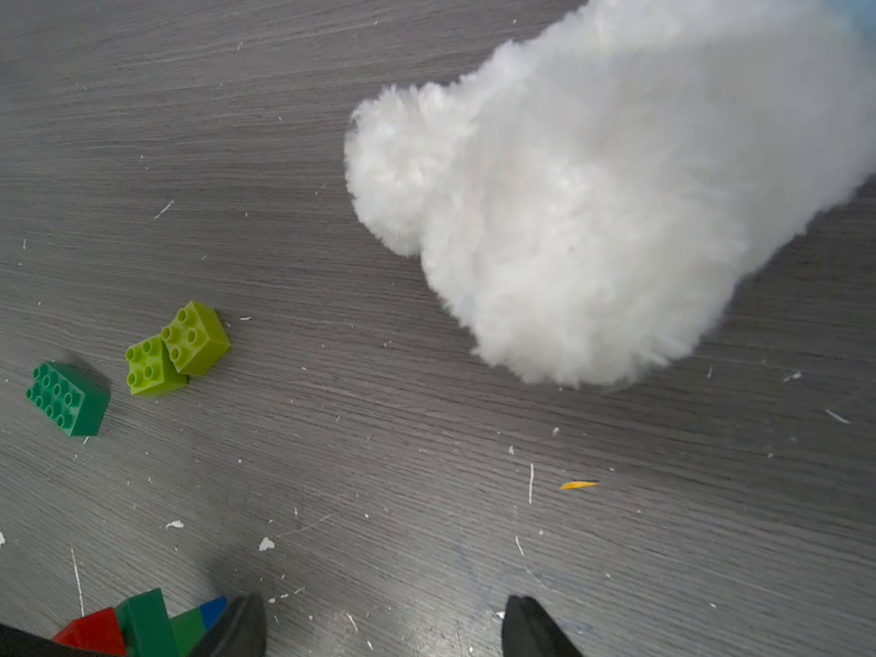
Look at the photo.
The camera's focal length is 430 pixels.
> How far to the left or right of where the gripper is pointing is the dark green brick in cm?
It's 24.1 cm left.
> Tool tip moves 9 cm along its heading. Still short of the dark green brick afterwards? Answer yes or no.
Yes.
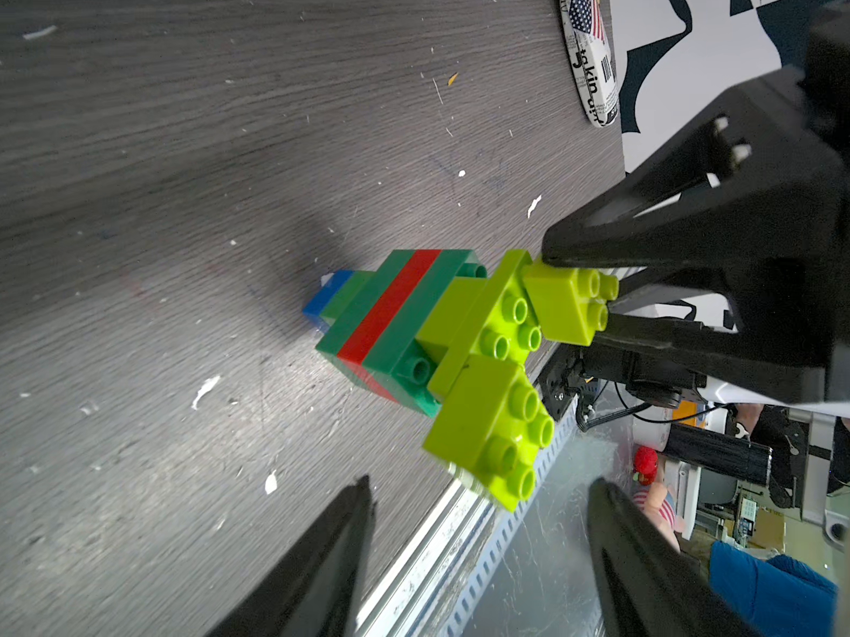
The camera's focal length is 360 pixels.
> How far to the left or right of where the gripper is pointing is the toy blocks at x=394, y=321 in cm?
It's 3.3 cm left.
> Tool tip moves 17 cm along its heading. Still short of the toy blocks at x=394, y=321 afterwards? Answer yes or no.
No.
